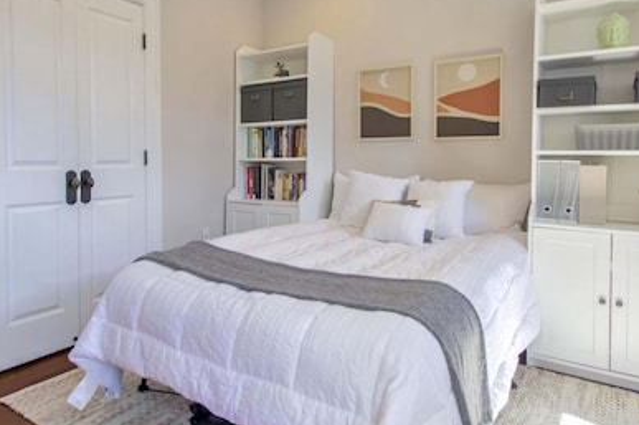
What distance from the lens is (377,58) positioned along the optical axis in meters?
3.53

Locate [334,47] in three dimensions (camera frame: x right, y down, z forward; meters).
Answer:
(0.11, -1.36, 3.70)

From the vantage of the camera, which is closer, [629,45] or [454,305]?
[454,305]

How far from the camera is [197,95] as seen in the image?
3.43 metres

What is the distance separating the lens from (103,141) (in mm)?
2766

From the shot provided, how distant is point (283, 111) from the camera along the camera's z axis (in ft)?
11.7

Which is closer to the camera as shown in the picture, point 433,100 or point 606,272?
point 606,272

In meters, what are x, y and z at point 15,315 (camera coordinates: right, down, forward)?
(-1.65, 0.55, 2.42)

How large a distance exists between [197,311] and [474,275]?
110 cm

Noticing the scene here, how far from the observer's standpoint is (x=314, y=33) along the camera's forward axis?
350 centimetres

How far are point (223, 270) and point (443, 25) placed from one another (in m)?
2.45

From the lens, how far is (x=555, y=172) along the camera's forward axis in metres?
2.70

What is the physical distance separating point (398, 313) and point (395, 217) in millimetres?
1258

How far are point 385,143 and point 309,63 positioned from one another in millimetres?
838

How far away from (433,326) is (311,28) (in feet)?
10.1

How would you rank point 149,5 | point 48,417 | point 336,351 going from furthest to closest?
point 149,5 → point 48,417 → point 336,351

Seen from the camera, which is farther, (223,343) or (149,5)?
(149,5)

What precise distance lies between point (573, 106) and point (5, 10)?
3054 mm

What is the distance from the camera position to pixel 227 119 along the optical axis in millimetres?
3745

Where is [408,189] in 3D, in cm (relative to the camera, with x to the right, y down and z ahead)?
(57, -16, 303)

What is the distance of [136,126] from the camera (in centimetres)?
296

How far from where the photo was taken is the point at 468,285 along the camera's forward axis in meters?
1.82

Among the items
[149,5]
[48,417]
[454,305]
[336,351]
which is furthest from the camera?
[149,5]
